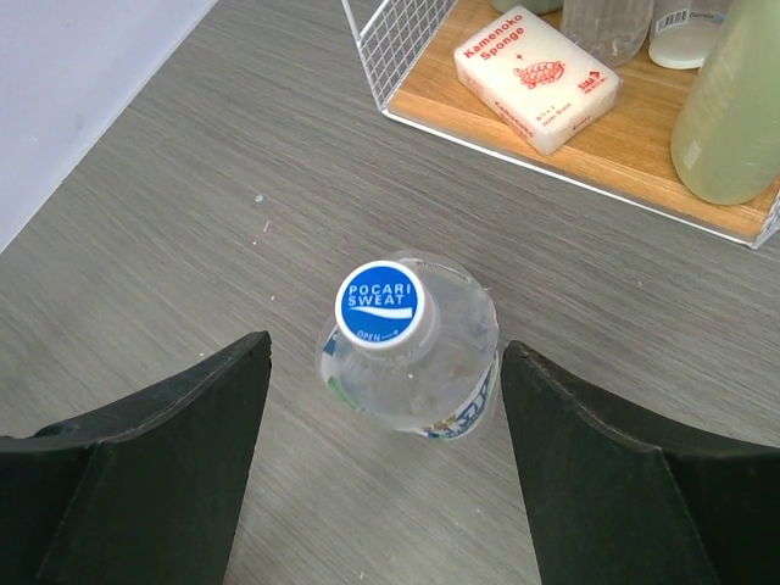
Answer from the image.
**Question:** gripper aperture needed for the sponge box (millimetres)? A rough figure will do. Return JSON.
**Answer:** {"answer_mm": 73}

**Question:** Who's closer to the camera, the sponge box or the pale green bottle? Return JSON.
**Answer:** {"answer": "pale green bottle"}

